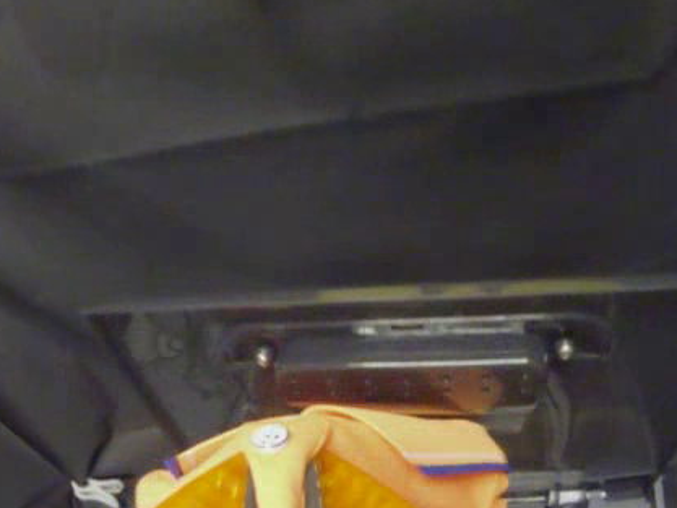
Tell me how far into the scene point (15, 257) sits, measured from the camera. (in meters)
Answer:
The depth is 0.647 meters.
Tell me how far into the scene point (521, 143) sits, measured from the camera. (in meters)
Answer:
The depth is 0.512 meters.
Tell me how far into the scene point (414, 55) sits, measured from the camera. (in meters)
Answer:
The depth is 0.448 meters.
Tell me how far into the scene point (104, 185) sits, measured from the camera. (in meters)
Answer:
The depth is 0.564 meters.
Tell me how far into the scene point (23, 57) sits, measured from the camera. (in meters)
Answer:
The depth is 0.442 meters.
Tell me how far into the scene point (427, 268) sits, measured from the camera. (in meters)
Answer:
The depth is 0.646 meters.
